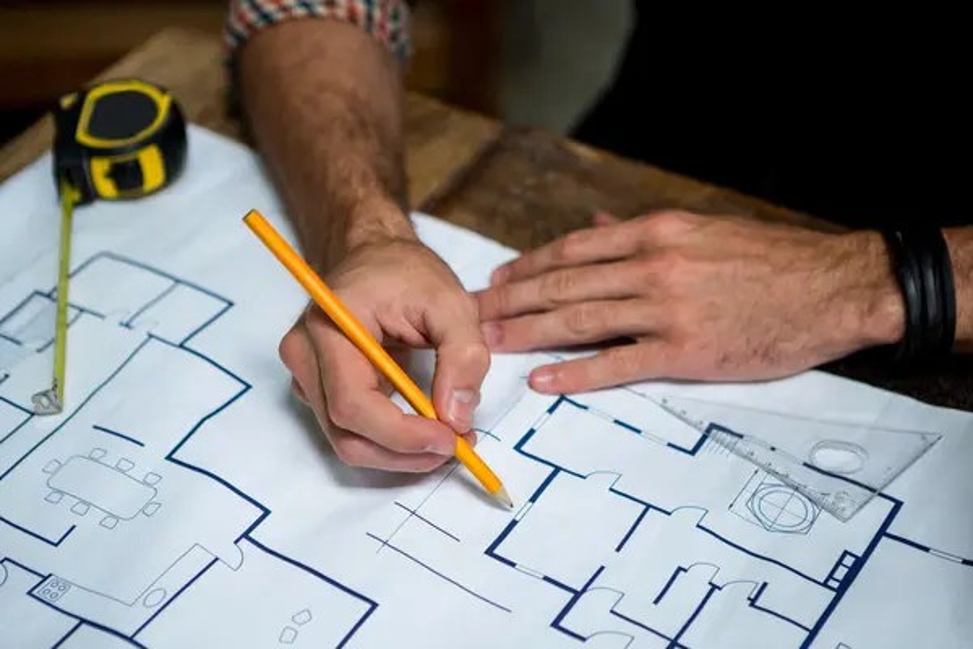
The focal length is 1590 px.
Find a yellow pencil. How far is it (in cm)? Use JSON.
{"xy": [367, 346], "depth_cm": 69.4}
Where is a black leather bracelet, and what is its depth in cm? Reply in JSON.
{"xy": [923, 292], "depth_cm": 75.6}
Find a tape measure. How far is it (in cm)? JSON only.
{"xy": [111, 171], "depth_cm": 83.9}
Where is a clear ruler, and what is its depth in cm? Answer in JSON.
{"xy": [808, 451], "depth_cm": 73.0}
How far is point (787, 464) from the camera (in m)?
0.725
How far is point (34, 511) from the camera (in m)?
0.702
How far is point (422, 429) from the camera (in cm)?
68.3
